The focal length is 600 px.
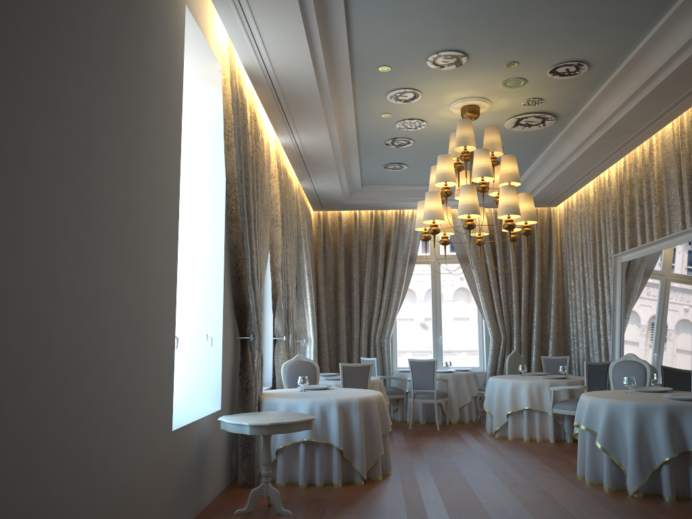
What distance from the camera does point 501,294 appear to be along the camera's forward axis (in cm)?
1194

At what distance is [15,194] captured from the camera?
2.46m

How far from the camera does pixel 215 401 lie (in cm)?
568

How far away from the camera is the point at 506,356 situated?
11750 mm

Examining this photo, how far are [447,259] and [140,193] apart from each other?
31.0ft

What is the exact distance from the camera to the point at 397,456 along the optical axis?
7.29 m

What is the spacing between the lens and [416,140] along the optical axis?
8.85 meters

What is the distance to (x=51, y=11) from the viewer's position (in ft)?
9.06

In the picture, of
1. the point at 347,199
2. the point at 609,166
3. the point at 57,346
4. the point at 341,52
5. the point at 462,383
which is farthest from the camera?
the point at 347,199

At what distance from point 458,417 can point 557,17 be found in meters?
6.72

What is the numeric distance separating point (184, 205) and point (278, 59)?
5.56ft

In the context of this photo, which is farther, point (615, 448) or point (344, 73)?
point (344, 73)

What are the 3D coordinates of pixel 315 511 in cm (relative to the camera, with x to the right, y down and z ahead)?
(-25, 209, 498)

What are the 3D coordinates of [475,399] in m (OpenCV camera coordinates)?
(2.29, 2.48, 10.59)

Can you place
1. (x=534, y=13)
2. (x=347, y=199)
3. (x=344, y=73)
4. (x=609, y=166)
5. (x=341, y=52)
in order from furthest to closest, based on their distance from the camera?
(x=347, y=199), (x=609, y=166), (x=344, y=73), (x=341, y=52), (x=534, y=13)

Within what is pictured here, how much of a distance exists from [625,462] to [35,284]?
5.25m

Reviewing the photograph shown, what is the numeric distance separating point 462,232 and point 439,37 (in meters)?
6.74

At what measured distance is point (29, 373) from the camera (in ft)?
8.35

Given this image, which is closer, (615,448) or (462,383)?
(615,448)

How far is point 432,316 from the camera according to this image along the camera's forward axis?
489 inches

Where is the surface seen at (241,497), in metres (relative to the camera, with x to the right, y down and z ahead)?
(-0.95, 2.16, 5.45)

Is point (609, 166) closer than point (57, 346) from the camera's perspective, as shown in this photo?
No

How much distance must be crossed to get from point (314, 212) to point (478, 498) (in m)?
8.10
